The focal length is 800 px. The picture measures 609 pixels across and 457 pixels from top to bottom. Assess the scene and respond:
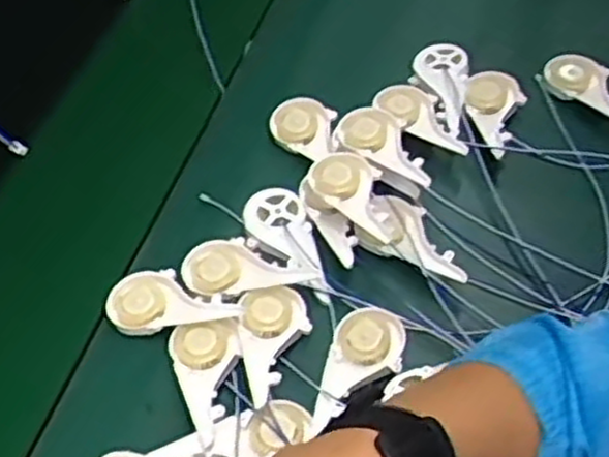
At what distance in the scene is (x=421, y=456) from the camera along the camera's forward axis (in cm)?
33.1

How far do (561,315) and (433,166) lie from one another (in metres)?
0.145

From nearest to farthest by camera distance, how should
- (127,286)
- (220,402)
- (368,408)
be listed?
(368,408)
(220,402)
(127,286)

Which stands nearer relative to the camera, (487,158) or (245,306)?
(245,306)

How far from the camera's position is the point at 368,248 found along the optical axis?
1.801ft

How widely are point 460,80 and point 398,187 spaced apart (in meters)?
0.124

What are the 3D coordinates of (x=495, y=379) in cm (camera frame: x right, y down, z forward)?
(9.2, 7.3, 38.4)

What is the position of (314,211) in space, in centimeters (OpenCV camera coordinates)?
(0.7, -1.2, 56.9)

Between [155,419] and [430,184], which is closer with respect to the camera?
[155,419]

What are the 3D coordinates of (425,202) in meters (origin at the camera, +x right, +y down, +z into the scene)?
(0.085, -0.018, 0.561)

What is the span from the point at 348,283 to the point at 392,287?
0.029 meters

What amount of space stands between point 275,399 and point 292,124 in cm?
22.0

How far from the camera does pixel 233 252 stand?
54.7 centimetres

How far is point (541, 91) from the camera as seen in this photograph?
62.9 cm

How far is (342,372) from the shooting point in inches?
19.51

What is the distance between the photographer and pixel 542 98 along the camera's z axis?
617mm

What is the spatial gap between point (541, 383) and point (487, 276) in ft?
0.534

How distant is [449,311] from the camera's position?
517mm

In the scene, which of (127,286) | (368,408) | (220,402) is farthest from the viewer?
(127,286)

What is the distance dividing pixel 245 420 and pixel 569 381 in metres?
0.192

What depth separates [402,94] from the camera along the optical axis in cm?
63.1

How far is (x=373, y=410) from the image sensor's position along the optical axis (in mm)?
352
